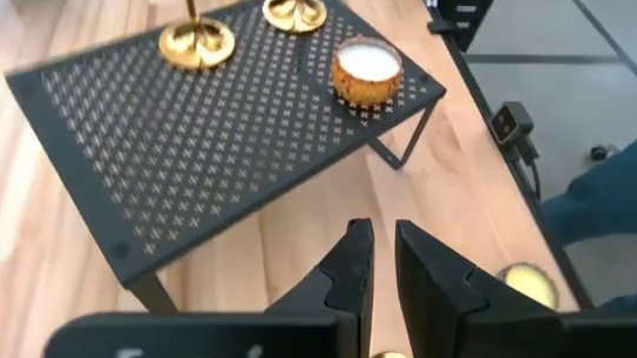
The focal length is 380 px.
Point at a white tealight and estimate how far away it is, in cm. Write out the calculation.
Position in the image: (370, 63)
Edge pixels: (340, 62), (398, 62)
Size in pixels = 398 - 340 = 58 px
Actual size: about 5.2 cm
Distance from the camera = focal length * actual size / size in pixels = 380 * 5.2 / 58 = 34.1 cm
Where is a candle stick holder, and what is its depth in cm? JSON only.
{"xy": [295, 11], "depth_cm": 39.7}
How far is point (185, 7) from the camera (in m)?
0.596
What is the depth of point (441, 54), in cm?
63.9
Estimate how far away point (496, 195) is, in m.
0.493
